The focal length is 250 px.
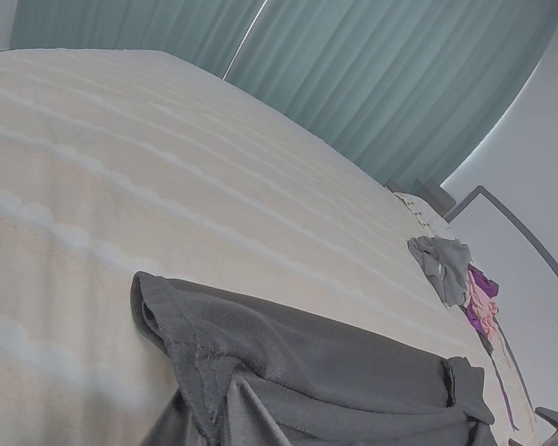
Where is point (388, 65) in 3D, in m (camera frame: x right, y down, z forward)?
(0.696, -0.945, 1.365)

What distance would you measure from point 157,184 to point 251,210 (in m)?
0.111

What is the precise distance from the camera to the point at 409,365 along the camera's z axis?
9.48 inches

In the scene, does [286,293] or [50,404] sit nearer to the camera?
[50,404]

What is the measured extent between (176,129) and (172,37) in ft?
4.445

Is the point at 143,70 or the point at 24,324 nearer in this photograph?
the point at 24,324

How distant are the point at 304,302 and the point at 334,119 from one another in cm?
155.0

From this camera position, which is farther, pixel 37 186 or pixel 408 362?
pixel 408 362

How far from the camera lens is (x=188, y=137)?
0.333 meters

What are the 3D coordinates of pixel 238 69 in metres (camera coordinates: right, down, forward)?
(-0.194, -0.907, 1.341)

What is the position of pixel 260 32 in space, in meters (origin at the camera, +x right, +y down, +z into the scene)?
(-0.047, -1.080, 1.234)

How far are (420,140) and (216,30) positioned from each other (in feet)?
4.818

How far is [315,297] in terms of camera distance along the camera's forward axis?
24.0 centimetres

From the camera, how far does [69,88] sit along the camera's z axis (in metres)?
0.253

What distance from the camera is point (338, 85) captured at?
143.4 centimetres

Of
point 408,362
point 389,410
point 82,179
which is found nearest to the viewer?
point 82,179

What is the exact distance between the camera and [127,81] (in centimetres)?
39.1

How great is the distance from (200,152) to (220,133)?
0.407ft

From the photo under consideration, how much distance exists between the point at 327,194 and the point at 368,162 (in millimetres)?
1365

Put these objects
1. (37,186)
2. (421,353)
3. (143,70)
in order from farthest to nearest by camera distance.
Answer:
(143,70) → (421,353) → (37,186)

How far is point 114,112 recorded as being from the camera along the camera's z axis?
269mm

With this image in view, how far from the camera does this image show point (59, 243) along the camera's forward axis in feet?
0.369

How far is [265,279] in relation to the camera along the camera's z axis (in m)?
0.213
